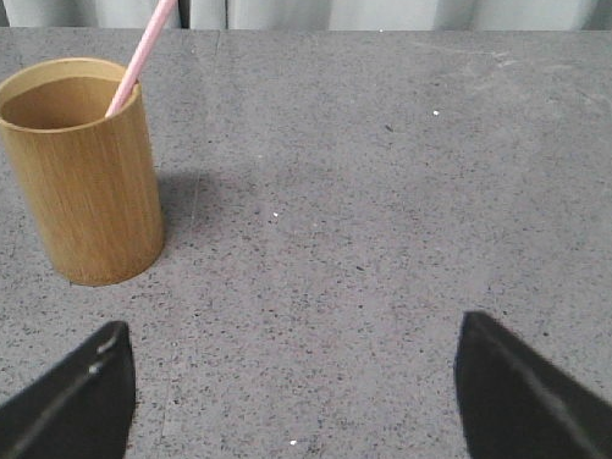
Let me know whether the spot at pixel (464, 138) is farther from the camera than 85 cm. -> No
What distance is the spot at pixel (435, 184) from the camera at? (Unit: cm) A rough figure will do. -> About 49 cm
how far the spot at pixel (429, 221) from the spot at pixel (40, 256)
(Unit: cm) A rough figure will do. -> About 28 cm
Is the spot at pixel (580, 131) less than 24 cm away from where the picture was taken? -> No
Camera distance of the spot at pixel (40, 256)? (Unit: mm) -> About 423 mm
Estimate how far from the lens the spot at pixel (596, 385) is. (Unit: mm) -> About 369 mm
